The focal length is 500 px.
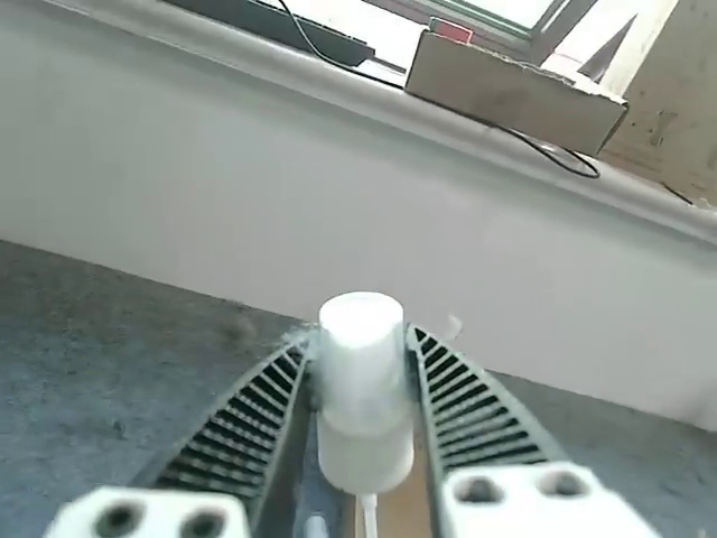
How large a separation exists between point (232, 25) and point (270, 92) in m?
0.061

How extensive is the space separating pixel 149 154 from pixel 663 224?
1.565 feet

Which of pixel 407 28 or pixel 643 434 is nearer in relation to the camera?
pixel 643 434

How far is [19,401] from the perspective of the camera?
1.189 ft

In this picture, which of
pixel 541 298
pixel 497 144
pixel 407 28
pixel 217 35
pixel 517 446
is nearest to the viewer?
pixel 517 446

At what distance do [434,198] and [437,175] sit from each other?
0.025 meters

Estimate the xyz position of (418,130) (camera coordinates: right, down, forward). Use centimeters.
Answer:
(5.0, -11.3, 41.4)

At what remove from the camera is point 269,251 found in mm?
522

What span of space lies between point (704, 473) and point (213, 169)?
24.65 inches

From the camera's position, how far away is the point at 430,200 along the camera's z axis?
1.630 ft

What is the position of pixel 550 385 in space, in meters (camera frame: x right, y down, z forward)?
(0.236, 0.142, 0.620)

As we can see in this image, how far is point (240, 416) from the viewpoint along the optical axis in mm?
99

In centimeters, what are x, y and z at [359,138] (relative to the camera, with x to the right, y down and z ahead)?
(0.1, -11.8, 45.9)

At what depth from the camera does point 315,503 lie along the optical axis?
37.1 cm

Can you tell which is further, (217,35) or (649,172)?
(649,172)

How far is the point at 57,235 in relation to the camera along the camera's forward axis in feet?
1.655

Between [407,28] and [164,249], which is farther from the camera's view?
[407,28]

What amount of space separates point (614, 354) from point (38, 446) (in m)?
0.579

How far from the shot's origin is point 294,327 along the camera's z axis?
1.782 ft

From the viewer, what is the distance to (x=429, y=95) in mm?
402

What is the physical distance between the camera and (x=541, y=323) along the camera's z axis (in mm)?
576

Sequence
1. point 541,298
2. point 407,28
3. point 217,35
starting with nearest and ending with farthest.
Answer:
point 217,35
point 541,298
point 407,28

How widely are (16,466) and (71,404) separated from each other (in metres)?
0.059
